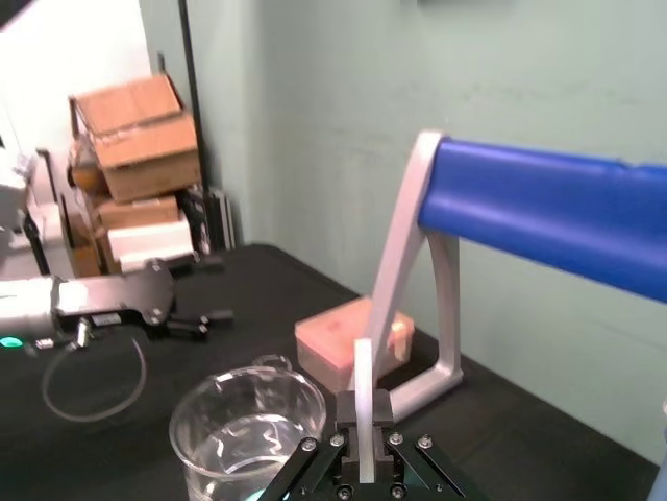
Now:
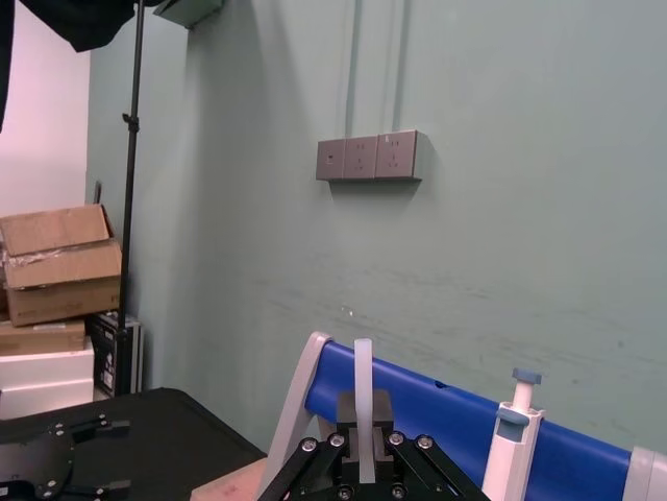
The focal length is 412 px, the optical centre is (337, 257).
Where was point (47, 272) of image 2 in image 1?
[131, 150]
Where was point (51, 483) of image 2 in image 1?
[156, 311]
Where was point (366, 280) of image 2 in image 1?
[465, 106]
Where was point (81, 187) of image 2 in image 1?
[145, 59]
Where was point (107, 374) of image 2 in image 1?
[204, 243]
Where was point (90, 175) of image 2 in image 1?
[151, 47]
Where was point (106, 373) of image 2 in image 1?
[203, 242]
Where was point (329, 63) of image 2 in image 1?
out of view
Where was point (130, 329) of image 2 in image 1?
[217, 200]
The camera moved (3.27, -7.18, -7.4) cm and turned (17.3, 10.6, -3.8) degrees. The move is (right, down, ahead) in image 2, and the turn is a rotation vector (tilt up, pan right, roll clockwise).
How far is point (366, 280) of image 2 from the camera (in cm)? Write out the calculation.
Match in image 1: (465, 106)
Lens distortion: small
With the camera's turn undone = (465, 106) rotated by (-17.3, -10.6, 3.8) degrees = (385, 245)
Disparity in y = 245 - 280 = -35 px
Pixels from centre = 245 - 257 = -12 px
Depth = (focal length * move down - pixels from centre * move ahead) / disparity = (412 * (-7.18) - (-12) * (-7.4)) / (-35) = (-2958.16 - 88.8) / (-35) = -3046.96 / (-35) = 87.1 cm
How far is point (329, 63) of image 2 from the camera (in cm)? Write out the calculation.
Match in image 1: out of view, so can't triangulate
Depth by eye: about 95.3 cm
